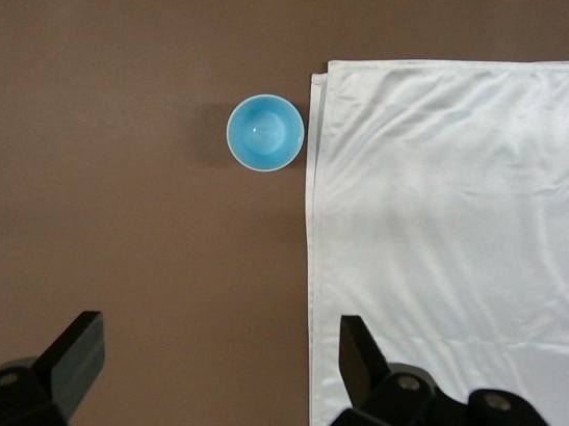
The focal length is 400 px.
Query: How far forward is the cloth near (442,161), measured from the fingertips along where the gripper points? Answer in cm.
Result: 32.4 centimetres
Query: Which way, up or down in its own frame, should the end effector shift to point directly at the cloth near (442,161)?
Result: Up
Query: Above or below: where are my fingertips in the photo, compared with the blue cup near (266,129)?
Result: Below
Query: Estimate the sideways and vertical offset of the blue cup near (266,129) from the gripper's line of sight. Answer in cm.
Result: Right 3.3 centimetres, up 9.6 centimetres
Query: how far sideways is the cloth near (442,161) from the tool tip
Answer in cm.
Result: Right 24.3 centimetres
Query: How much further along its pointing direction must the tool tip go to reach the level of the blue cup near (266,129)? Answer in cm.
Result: 32.7 centimetres
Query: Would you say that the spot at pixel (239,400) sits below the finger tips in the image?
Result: Yes
